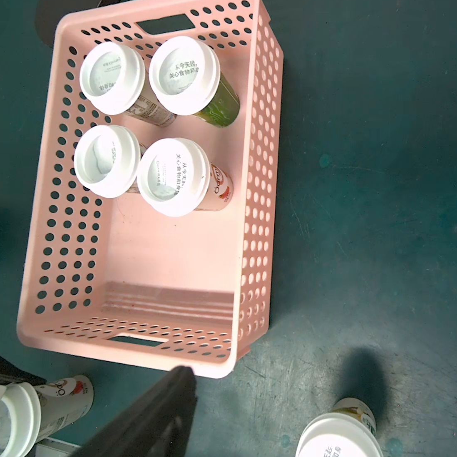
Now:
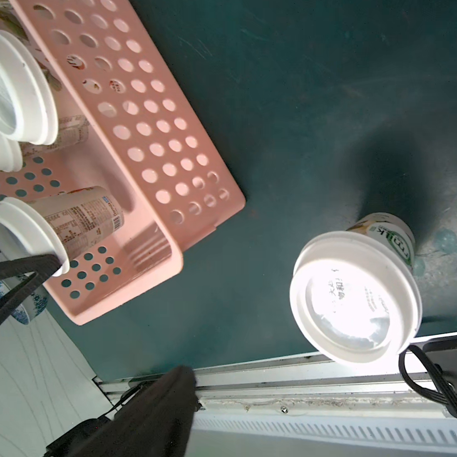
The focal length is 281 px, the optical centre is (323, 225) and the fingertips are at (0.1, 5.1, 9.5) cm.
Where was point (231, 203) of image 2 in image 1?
[261, 329]
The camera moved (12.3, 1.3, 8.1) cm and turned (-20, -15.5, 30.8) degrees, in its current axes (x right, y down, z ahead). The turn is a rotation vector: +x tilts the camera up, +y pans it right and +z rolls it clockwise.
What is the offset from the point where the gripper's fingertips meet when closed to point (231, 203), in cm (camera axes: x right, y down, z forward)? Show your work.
In image 1: (261, 329)
Lens distortion: small
Corrected for the turn = (261, 329) rotated by (20, 15.5, -30.8) degrees = (369, 226)
Disparity in x = 369 - 231 = 138 px
Pixels from centre = 369 - 323 = 46 px
Depth = (focal length * move right - pixels from centre * move ahead) / disparity = (281 * 12.3 - 46 * 8.1) / 138 = (3456.3 - 372.6) / 138 = 3083.7 / 138 = 22.3 cm
Right of the camera ~ -7.4 cm
Down from the camera ~ -1.6 cm
From the fingertips = (right, down, depth) - fingertips = (-7.4, -1.6, 22.3) - (0.1, 5.1, 9.5) = (-7.5, -6.7, 12.8) cm
Between the fingers? no
